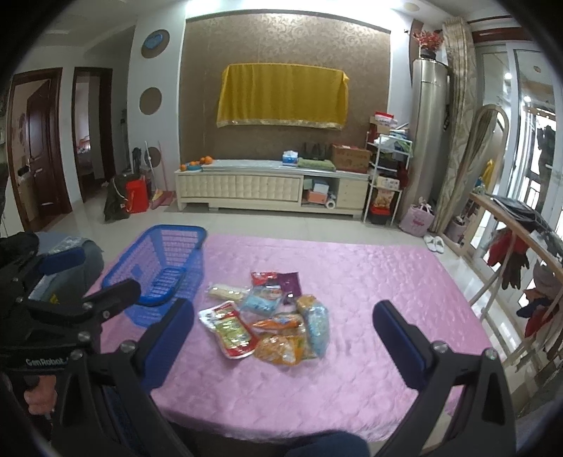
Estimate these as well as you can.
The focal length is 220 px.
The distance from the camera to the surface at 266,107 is 1.62 m.
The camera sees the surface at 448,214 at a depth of 1.64 m.
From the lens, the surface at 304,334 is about 0.39 m away.
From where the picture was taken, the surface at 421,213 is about 1.58 m away.
